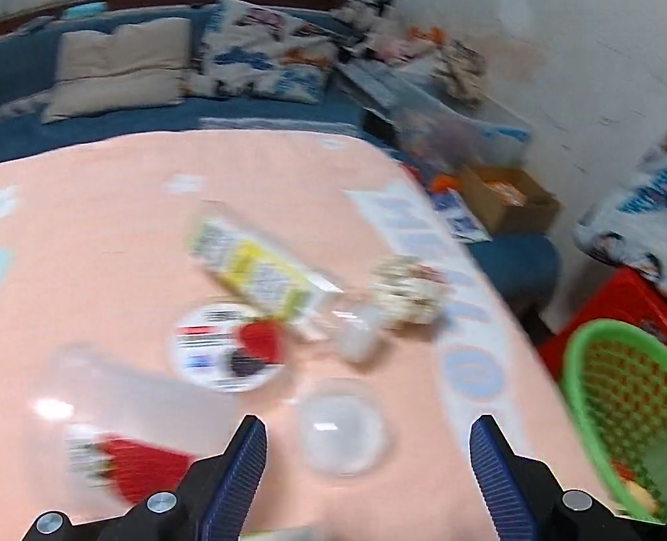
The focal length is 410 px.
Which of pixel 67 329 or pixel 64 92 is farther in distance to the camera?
pixel 64 92

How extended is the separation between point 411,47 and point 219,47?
0.79m

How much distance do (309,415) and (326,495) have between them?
5.5cm

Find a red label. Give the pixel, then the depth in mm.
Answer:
(144,468), 139 mm

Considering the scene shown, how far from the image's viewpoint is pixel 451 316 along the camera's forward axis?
346 millimetres

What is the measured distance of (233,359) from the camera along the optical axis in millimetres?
252

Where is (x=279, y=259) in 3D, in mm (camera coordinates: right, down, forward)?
(-36, -7, 274)

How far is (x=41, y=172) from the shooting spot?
1.356 ft

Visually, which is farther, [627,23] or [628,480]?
[627,23]

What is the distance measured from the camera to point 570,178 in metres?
1.03

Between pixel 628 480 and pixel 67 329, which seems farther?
pixel 628 480

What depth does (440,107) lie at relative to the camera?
1.08 metres

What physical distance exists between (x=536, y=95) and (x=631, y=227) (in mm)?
645

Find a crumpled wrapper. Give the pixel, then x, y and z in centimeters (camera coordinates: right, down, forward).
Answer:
(410, 290), at (5.5, 1.5, 29.1)

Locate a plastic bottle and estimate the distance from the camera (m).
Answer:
[268, 277], 0.274 m

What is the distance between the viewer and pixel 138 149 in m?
0.47

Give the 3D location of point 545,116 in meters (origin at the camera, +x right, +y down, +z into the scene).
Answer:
(0.642, -0.502, 1.086)

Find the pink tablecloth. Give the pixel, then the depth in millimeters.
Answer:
(36, 281), 289 millimeters

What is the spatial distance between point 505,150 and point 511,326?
94.5cm

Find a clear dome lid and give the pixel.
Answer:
[344,436]

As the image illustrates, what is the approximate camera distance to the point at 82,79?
132.7cm

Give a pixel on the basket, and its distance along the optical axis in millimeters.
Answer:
(641, 419), 405 millimeters

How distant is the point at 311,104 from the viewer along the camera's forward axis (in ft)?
5.22
